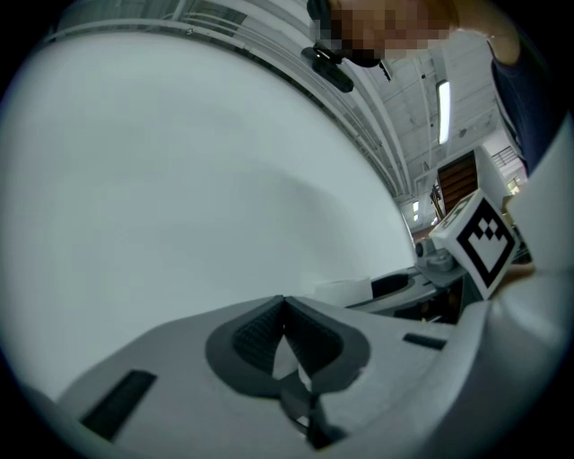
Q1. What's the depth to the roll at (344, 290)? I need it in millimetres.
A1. 123 millimetres

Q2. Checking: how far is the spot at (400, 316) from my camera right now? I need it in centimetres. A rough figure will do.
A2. 8 centimetres

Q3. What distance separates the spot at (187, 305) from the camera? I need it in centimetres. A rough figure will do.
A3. 9 centimetres

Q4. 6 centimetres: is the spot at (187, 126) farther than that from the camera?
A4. Yep

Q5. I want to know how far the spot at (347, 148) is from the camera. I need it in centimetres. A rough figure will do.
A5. 85 centimetres

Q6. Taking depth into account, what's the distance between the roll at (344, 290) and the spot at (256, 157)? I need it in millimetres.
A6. 228 millimetres

